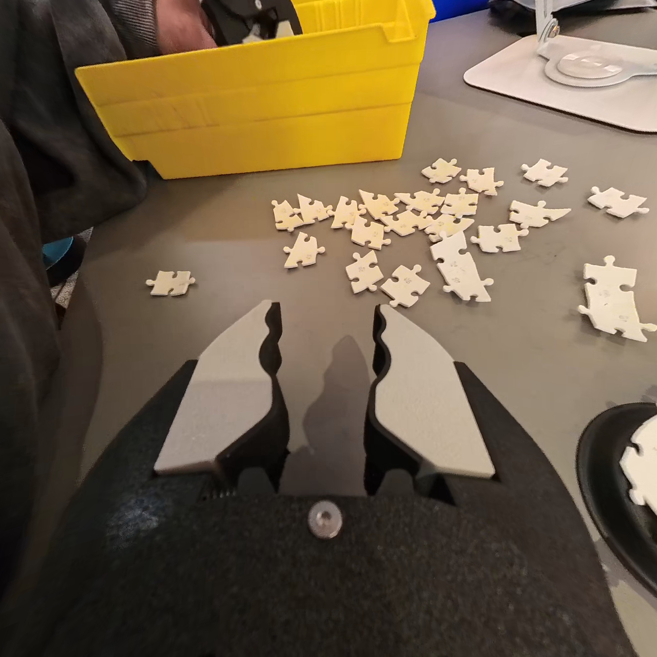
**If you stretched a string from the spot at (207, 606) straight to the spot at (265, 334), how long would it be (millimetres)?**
~72 millimetres

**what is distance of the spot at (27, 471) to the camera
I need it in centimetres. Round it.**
~16 centimetres

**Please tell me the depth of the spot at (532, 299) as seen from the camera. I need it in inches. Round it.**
~7 inches

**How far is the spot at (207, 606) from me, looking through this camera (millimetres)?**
~40 millimetres

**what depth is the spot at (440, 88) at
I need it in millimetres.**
~345 millimetres

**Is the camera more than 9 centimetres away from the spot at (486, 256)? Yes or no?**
yes

